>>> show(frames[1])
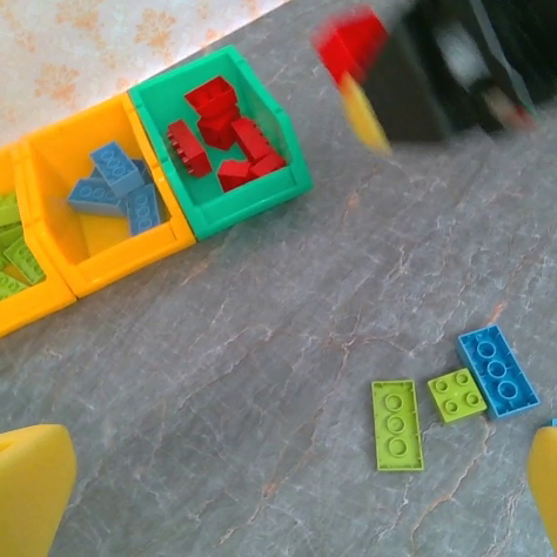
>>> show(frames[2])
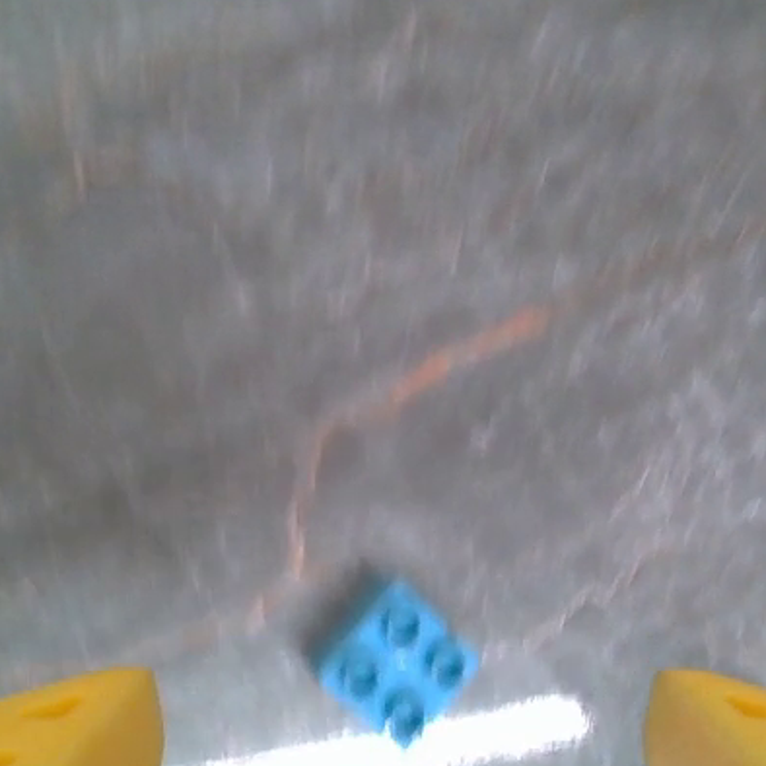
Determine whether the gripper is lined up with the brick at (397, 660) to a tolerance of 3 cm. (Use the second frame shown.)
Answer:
Nope
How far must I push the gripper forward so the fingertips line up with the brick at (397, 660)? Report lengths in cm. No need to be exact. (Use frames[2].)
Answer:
8 cm more.
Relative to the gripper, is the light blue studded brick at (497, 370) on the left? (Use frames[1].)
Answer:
Nope
